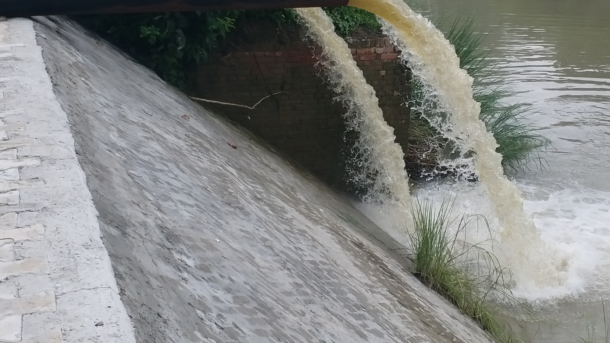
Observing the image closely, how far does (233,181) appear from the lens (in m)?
4.27

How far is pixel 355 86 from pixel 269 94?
0.69 metres

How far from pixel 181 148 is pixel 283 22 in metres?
2.85

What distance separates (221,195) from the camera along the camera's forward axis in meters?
3.84

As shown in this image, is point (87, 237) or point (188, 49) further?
point (188, 49)

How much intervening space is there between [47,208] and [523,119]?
7641 millimetres

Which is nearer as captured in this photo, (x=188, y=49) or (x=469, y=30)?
(x=188, y=49)

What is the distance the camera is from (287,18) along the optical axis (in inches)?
272

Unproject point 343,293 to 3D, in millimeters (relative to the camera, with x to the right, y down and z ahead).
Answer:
(152, 481, 3496)

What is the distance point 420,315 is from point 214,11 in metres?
2.99

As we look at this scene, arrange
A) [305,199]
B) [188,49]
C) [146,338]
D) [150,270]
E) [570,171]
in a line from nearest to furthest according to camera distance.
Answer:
1. [146,338]
2. [150,270]
3. [305,199]
4. [188,49]
5. [570,171]

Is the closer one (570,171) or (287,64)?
(287,64)

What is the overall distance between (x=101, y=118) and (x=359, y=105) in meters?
3.54

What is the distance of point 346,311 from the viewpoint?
3295 mm

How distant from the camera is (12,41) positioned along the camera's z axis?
4.48 metres

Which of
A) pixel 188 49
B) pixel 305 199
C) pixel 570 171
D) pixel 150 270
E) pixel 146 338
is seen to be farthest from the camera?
pixel 570 171

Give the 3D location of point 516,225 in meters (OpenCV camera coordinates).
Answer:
(1.54, 0.40, 6.31)

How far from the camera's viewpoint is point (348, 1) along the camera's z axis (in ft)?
19.7

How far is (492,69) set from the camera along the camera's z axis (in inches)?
460

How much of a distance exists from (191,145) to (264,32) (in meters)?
2.56

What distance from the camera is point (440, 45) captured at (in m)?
6.65

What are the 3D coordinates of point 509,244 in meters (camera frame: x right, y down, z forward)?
(1.48, 0.53, 6.28)

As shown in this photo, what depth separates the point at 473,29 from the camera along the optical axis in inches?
582
